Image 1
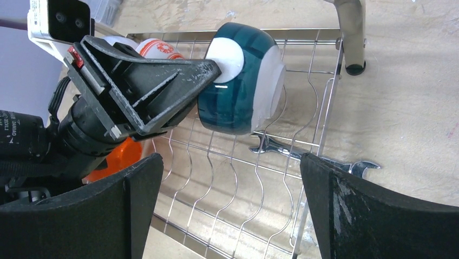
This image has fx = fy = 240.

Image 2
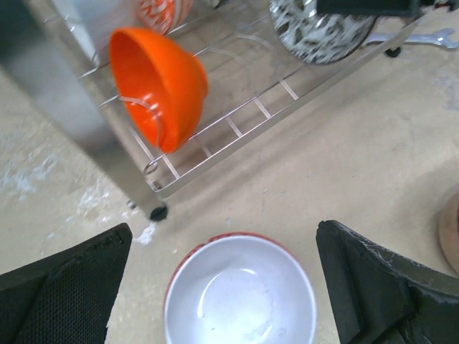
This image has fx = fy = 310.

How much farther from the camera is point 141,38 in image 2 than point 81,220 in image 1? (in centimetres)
16.4

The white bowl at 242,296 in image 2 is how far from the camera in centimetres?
26.5

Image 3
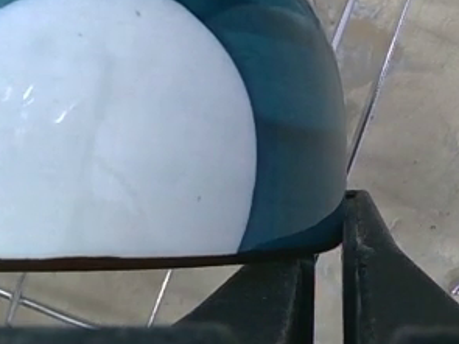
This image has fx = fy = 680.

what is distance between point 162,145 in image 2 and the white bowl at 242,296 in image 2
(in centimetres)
15.3

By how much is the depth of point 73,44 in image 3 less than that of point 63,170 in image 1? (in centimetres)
15.1

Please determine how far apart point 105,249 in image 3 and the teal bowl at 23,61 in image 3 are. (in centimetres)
2.7

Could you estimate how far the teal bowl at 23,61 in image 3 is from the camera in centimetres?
9.1

